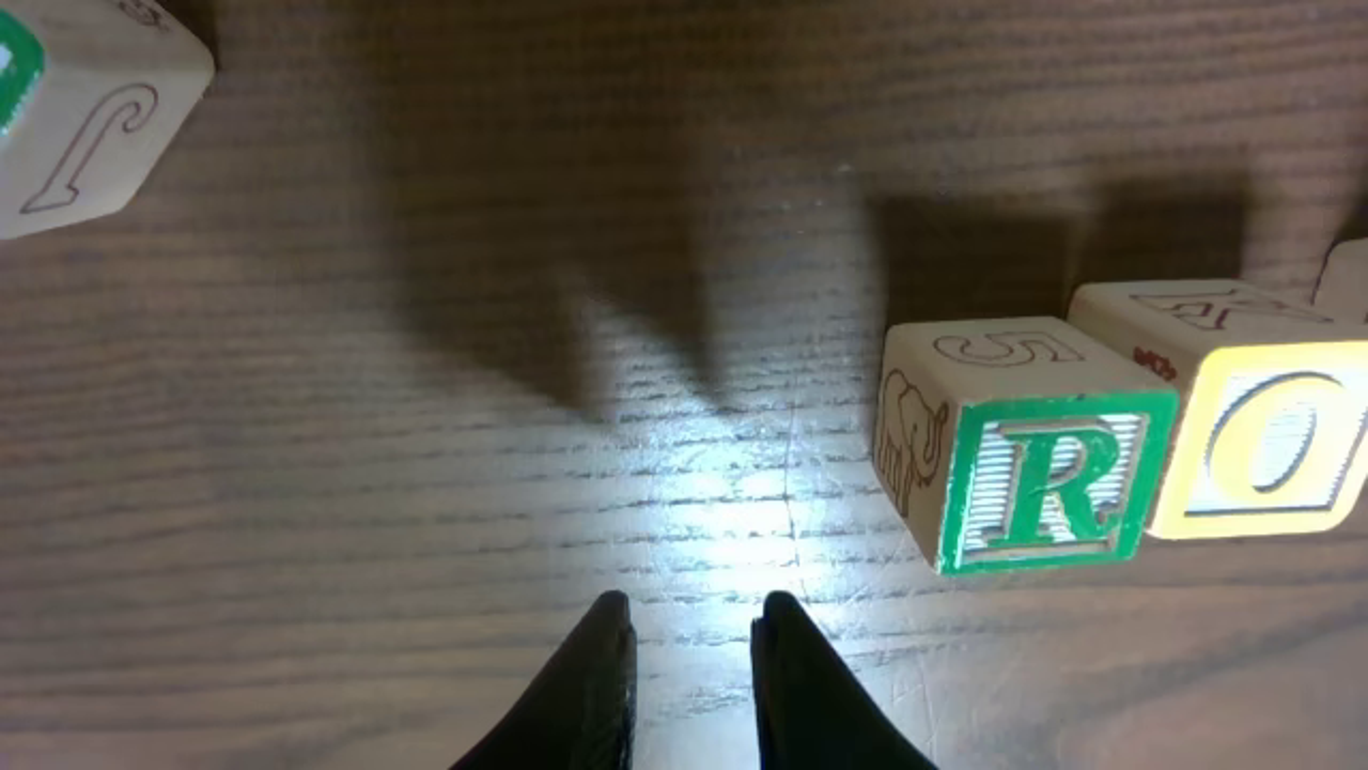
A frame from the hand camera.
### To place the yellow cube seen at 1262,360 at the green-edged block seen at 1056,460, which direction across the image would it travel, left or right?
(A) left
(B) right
A

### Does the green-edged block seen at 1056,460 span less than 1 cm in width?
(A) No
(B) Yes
A

